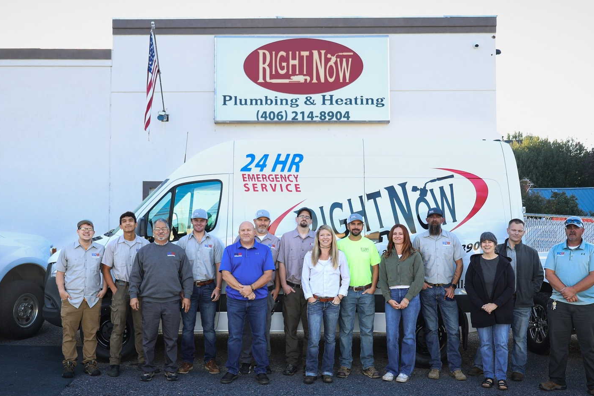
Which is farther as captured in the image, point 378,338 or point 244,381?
point 378,338

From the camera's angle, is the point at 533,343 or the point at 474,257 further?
the point at 533,343

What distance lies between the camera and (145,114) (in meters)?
12.2

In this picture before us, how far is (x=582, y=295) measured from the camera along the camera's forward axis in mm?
5635

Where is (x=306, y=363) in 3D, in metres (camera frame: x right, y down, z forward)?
(0.11, 1.91, 6.22)

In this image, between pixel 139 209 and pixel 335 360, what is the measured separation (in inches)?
125

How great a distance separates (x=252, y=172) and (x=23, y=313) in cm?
416

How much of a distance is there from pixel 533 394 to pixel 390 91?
8.66 m

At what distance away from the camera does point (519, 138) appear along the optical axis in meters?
67.1

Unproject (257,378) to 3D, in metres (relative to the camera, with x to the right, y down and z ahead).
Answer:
(-0.44, 2.00, 5.97)

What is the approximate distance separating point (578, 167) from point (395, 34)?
34533 mm

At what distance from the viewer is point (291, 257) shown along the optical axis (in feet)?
20.9

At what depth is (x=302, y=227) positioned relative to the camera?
6344mm

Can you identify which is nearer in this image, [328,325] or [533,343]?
[328,325]

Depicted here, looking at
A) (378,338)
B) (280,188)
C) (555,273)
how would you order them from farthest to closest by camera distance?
(378,338), (280,188), (555,273)

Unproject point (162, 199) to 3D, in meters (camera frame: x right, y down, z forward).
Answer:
(-1.73, 0.02, 6.90)

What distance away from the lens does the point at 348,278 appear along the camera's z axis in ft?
19.7

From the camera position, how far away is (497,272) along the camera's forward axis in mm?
5821

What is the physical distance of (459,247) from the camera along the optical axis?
6.30 m

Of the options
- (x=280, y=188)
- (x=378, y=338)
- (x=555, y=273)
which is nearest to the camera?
(x=555, y=273)

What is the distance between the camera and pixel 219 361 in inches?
269

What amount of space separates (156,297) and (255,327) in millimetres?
1165

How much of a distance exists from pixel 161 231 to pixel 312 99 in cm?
755
